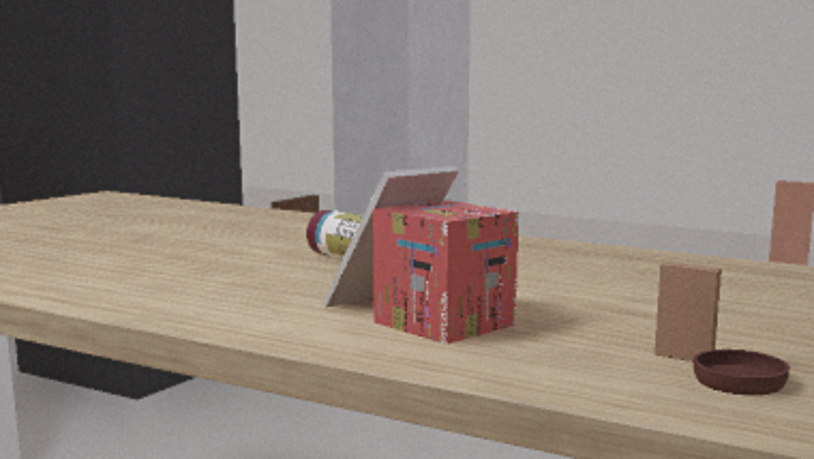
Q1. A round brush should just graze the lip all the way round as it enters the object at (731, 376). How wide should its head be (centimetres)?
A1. 5

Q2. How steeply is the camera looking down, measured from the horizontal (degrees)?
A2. 10

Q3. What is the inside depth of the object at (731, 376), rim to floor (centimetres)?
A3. 1

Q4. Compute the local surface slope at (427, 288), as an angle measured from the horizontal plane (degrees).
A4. 90

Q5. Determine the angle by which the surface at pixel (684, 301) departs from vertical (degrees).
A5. 0

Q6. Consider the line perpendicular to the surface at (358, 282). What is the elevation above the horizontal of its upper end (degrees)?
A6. 35

